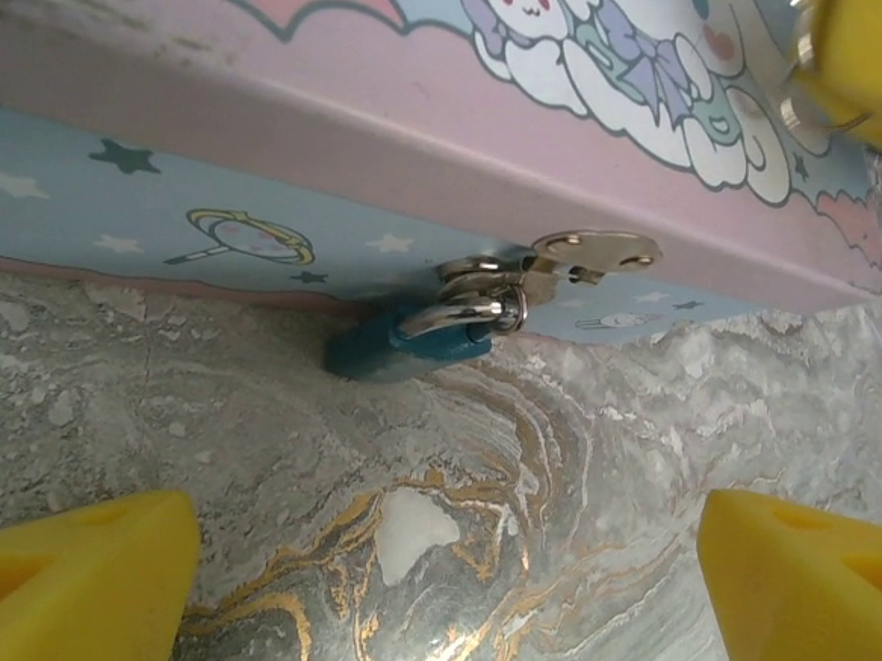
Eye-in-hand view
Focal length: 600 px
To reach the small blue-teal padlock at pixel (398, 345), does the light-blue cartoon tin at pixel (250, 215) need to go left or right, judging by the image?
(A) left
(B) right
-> (B)
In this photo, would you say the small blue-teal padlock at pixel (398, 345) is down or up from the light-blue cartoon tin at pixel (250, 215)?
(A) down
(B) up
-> (A)
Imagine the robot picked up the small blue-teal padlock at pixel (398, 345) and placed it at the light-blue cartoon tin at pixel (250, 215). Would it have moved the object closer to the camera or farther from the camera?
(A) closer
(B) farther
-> (A)
